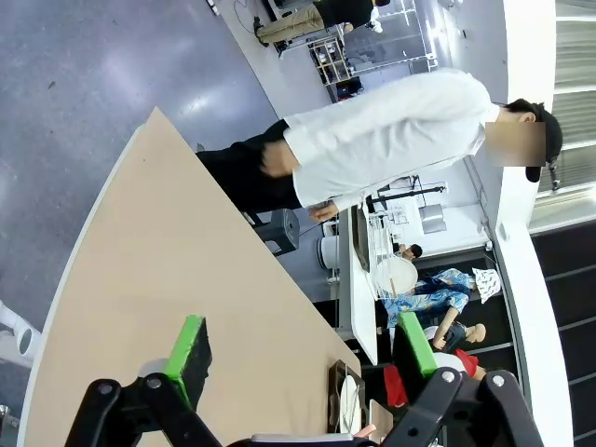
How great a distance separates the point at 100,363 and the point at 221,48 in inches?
105.79

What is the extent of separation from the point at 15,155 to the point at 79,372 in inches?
40.27

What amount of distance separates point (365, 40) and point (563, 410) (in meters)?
6.540

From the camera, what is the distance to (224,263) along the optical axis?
0.486m

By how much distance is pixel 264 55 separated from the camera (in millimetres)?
3256

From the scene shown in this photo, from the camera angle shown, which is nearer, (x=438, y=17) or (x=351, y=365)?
(x=351, y=365)

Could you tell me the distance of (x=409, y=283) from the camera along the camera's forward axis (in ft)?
6.565

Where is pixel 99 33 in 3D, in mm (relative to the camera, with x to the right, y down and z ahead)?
(-923, -908, 1197)

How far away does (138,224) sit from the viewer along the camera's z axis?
0.335m

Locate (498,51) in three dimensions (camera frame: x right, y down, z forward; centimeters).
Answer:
(221.7, -195.1, 289.6)

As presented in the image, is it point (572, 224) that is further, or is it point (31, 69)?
point (572, 224)

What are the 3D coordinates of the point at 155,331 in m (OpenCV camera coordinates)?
(-0.151, 0.109, 0.328)

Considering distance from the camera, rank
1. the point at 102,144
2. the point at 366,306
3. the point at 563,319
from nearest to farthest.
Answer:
the point at 102,144 → the point at 366,306 → the point at 563,319

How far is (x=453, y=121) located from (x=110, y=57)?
1.476 meters

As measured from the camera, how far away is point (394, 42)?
16.574 feet

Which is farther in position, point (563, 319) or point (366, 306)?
point (563, 319)

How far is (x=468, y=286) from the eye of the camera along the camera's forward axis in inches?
83.99

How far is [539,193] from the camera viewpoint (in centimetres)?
417.9

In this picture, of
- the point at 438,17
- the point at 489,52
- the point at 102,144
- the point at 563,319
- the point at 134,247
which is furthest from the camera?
the point at 438,17

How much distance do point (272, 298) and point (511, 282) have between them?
16.350 ft

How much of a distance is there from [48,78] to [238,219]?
43.08 inches

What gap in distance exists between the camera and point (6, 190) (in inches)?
30.88

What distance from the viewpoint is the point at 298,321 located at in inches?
28.09
